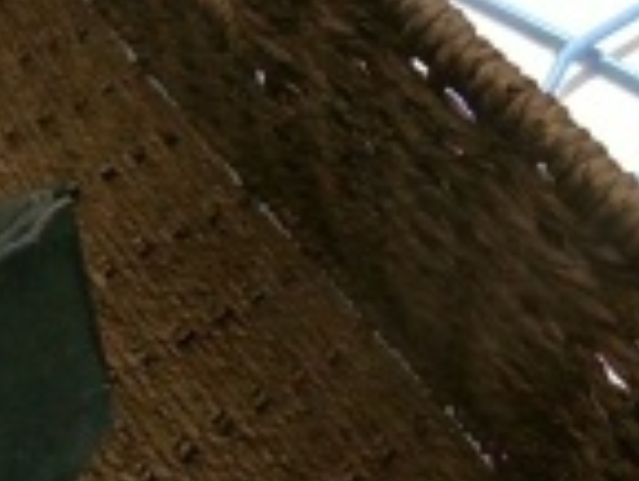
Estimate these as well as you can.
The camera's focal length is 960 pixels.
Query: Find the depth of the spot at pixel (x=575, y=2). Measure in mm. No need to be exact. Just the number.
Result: 300
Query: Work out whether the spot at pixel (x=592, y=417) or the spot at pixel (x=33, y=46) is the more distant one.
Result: spot at pixel (x=33, y=46)
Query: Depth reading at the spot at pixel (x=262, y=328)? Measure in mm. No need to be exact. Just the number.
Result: 238
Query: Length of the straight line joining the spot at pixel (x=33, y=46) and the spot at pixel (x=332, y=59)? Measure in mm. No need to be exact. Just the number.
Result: 155
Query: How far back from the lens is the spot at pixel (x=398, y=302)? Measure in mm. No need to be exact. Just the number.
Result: 206
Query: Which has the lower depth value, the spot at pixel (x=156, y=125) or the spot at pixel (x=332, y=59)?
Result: spot at pixel (x=332, y=59)
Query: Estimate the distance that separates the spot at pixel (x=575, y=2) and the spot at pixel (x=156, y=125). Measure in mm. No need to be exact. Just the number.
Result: 134
